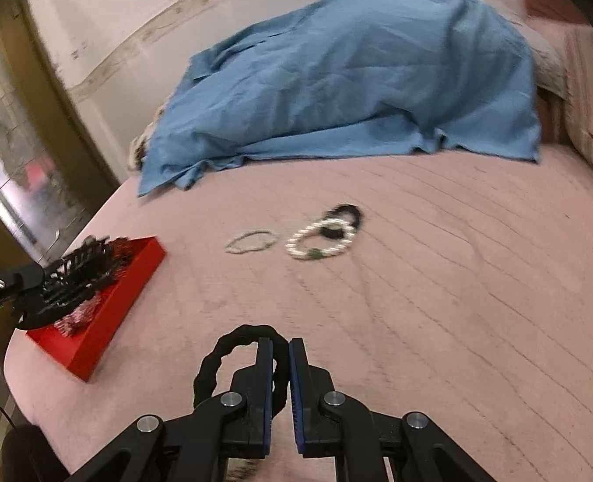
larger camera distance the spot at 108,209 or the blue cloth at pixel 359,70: the spot at 108,209
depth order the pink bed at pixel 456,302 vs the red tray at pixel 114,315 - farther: the red tray
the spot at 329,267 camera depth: 28.2 cm
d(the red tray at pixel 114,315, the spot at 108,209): 58.3 cm
